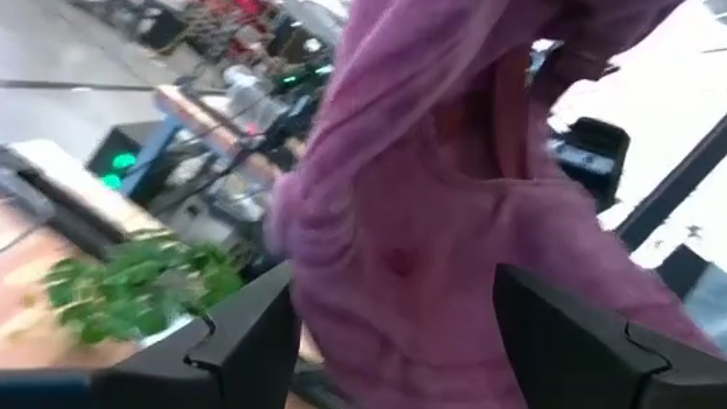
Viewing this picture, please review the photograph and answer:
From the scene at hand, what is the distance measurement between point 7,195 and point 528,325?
700mm

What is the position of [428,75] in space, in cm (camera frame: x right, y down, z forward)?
(1.3, -2.6, 8.8)

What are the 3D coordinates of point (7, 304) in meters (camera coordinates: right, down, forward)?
(-0.366, 0.103, 0.452)

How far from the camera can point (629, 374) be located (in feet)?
0.200

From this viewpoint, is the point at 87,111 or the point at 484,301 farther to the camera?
the point at 87,111

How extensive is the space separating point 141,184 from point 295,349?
5.960ft

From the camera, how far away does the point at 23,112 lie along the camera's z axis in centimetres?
252.1

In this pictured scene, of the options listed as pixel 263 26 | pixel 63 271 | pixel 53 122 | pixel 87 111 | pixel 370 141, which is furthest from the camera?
pixel 263 26

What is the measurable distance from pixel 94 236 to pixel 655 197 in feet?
2.766

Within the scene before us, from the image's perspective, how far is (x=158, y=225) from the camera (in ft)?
2.531

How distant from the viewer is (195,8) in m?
4.083

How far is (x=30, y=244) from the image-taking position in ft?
1.767

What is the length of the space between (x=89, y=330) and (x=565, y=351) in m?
0.525

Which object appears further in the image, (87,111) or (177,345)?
(87,111)

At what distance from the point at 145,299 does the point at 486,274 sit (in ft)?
1.467

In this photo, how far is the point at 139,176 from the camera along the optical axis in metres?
1.674

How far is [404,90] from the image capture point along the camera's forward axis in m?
0.088

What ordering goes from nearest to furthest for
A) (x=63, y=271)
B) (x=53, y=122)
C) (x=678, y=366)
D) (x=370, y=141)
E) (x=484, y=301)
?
1. (x=678, y=366)
2. (x=370, y=141)
3. (x=484, y=301)
4. (x=63, y=271)
5. (x=53, y=122)

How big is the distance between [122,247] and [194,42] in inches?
163.97

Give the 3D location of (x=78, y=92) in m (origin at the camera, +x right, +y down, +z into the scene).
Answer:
(-2.085, -0.823, 3.238)

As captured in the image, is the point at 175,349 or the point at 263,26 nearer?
the point at 175,349

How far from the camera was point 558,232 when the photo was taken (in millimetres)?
125

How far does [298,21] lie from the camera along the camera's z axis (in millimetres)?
3978
